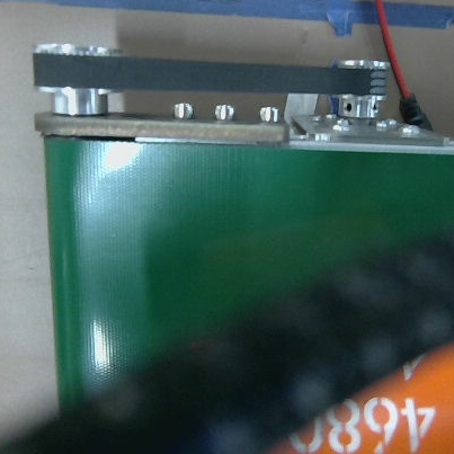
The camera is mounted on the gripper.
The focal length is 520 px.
The arm's lateral step to align the jaws with the orange cylinder is 2.7 centimeters right.
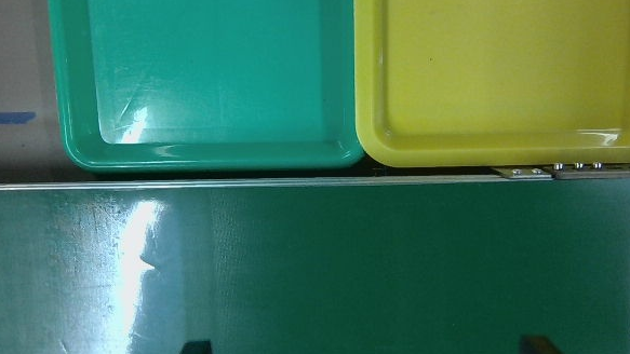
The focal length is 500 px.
The arm's lateral step to align the jaws with the green tray @ (201, 23) is 11.5 centimeters left.
